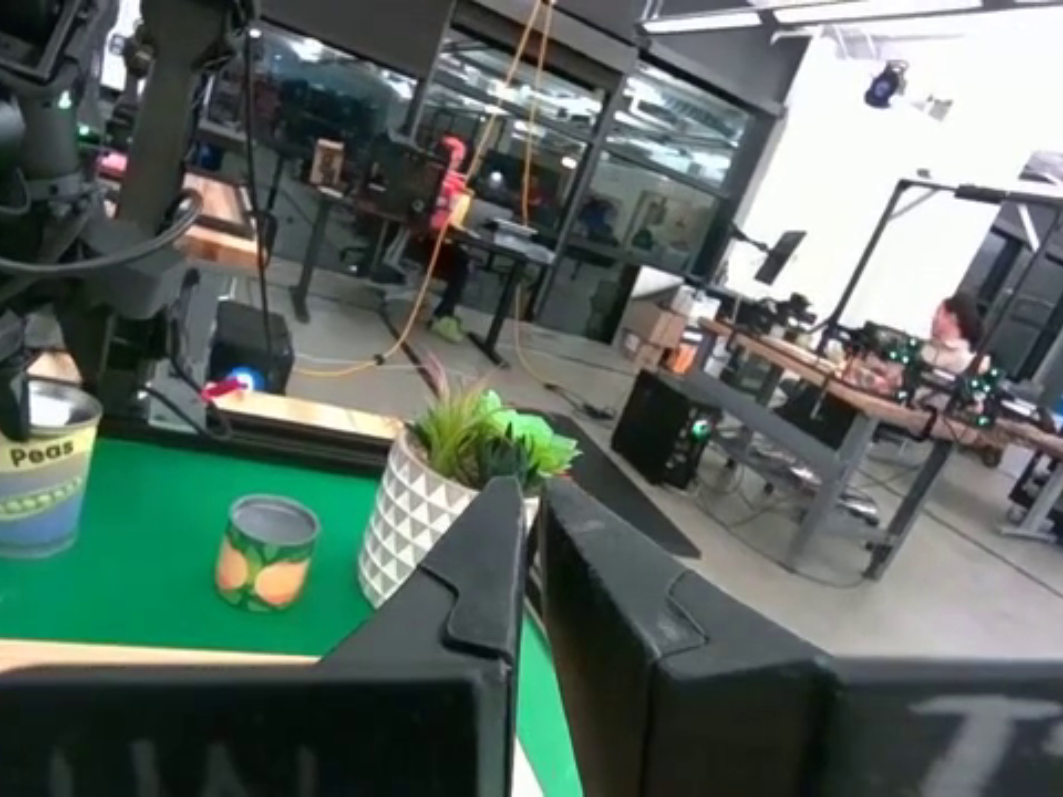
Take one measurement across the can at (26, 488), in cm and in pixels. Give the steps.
True span ~ 11.7 cm
Opposite edges: (12, 557), (48, 382)
Span in pixels = sqrt((48 - 12)**2 + (557 - 382)**2) = 179 px
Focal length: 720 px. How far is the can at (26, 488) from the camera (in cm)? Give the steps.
Distance from the camera = focal length * true span / span in pixels = 720 * 11.7 / 179 = 47.1 cm
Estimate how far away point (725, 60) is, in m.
5.167
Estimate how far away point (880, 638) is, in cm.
276.5
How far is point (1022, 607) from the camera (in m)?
3.608
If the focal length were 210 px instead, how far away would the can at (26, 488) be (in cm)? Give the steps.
Distance from the camera = focal length * true span / span in pixels = 210 * 11.7 / 179 = 13.7 cm
